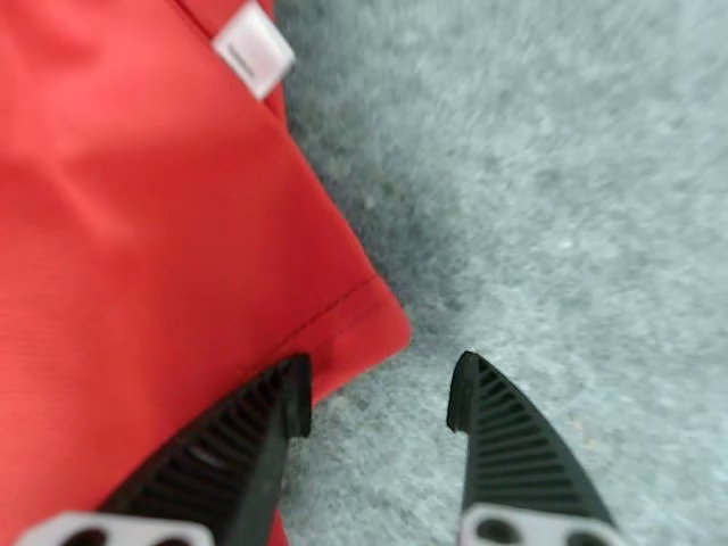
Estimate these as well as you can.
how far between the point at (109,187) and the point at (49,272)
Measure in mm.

About 27 millimeters.

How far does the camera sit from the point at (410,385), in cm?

About 16.2 centimeters.

